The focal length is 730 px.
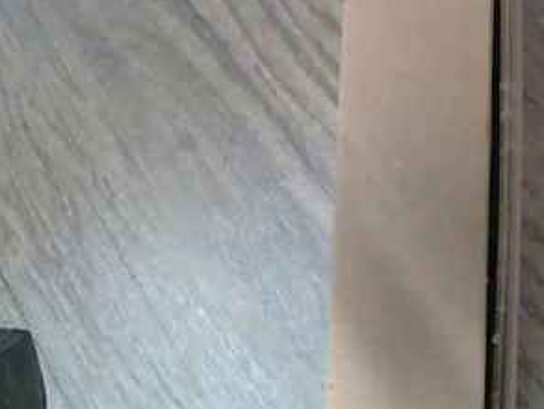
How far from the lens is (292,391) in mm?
283

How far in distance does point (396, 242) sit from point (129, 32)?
0.707 feet

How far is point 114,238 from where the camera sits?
0.313 m

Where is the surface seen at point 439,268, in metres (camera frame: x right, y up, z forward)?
(0.031, -0.012, 0.132)

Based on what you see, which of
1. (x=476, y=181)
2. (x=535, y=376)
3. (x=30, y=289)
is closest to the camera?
(x=476, y=181)

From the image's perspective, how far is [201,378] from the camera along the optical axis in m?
0.296

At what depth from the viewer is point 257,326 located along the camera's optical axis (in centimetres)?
28.9

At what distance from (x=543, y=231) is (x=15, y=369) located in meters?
0.197

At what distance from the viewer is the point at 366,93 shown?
0.139 m

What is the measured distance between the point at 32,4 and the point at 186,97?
3.65 inches

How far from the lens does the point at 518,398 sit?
252mm

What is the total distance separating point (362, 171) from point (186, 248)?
172 millimetres

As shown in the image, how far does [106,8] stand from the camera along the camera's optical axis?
0.320 meters

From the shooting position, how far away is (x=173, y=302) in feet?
0.991

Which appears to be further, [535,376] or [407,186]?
[535,376]

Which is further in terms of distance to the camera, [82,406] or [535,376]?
[82,406]

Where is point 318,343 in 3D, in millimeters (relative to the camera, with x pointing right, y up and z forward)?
(18, -51, 280)

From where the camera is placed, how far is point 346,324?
0.138m

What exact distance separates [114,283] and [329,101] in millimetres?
117

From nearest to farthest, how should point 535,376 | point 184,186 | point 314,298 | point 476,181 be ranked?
point 476,181 < point 535,376 < point 314,298 < point 184,186

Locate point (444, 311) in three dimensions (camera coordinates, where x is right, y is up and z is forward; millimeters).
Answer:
(31, -19, 131)

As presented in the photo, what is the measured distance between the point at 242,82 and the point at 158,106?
0.039 meters
